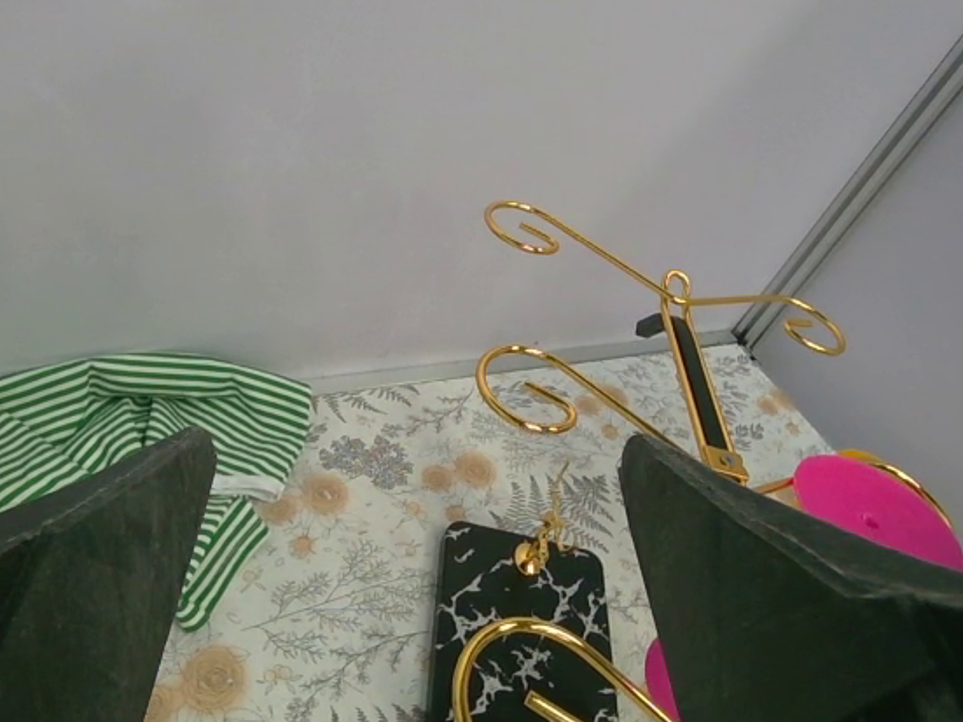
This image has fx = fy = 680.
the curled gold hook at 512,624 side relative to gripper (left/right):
Right.
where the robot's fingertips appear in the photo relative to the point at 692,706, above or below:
Above.
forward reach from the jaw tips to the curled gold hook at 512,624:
3.7 inches.
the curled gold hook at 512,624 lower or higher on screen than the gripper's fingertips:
Lower.
